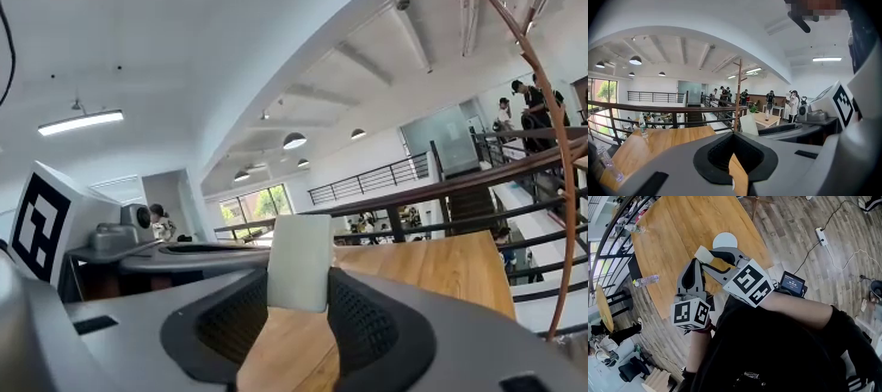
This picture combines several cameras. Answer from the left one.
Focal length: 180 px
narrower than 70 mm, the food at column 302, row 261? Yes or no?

Yes.

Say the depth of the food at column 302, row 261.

I'd estimate 100 mm.

